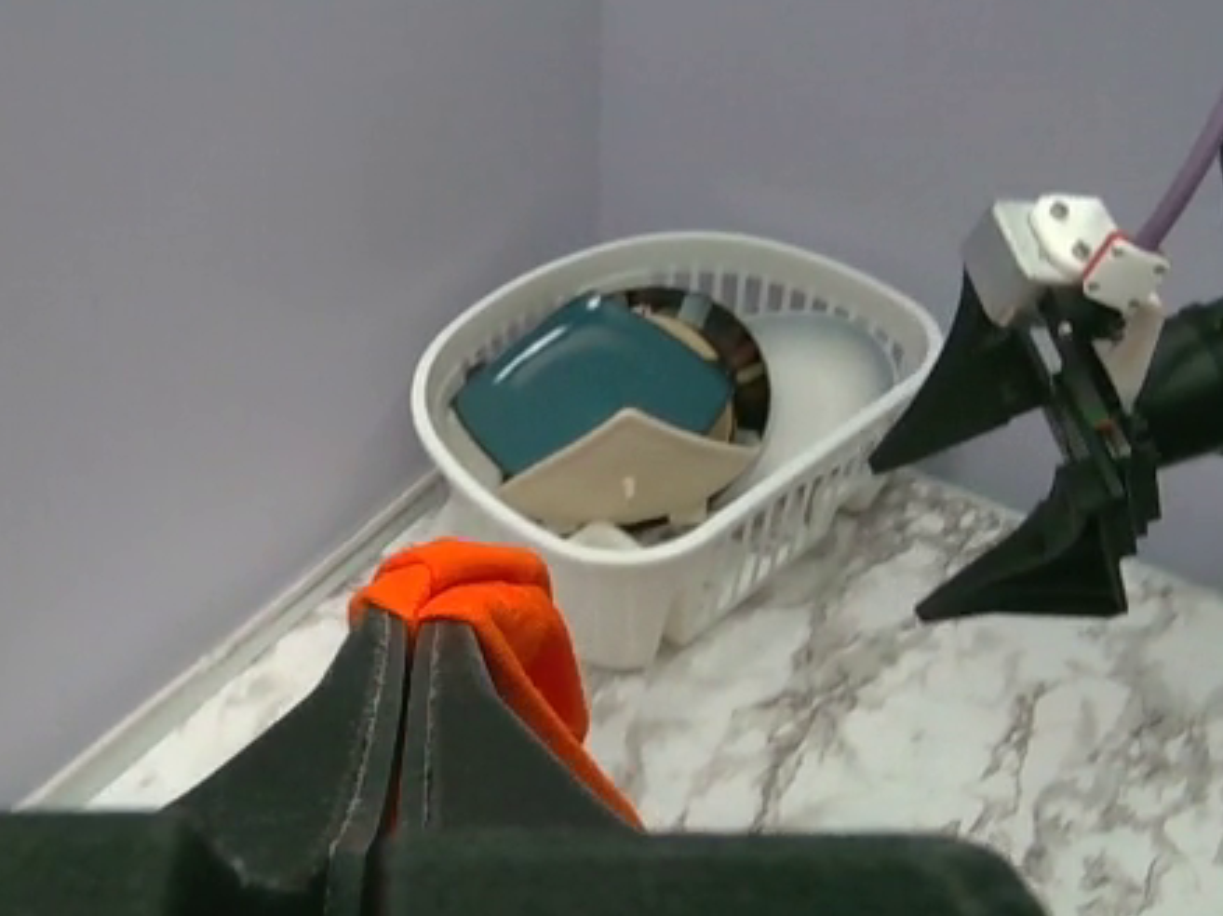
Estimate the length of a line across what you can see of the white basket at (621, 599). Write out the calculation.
Real size ≈ 32.6 cm
Edges: (557, 262), (795, 554)
Apparent size = √((795 − 557)² + (554 − 262)²) = 377 px
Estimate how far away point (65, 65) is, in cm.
61.7
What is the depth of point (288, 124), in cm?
75.5
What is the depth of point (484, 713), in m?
0.102
